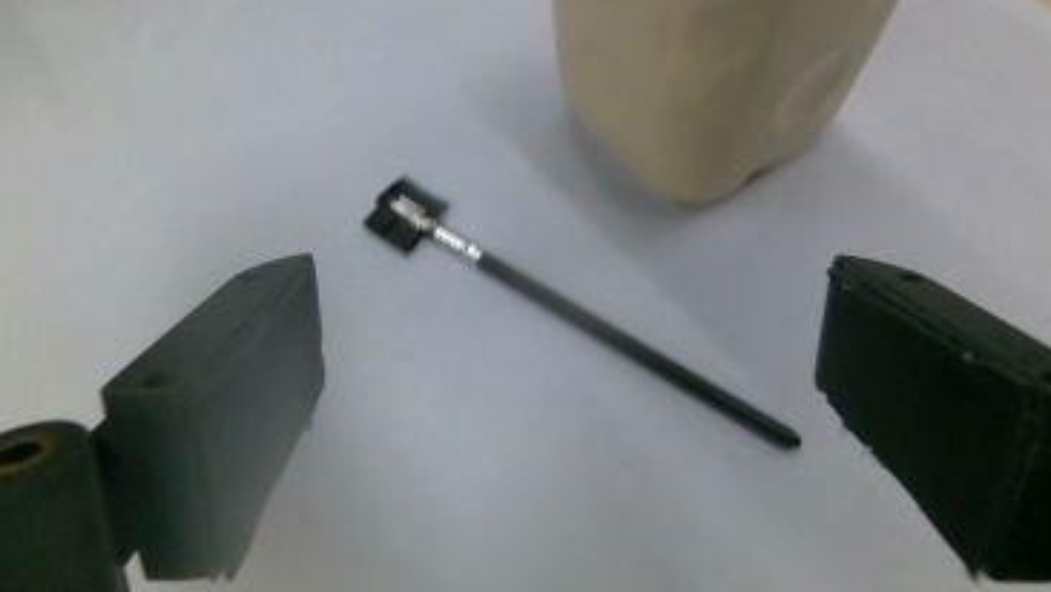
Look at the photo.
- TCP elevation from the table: 91 millimeters.
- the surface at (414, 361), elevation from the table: 0 millimeters.
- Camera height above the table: 194 millimeters.
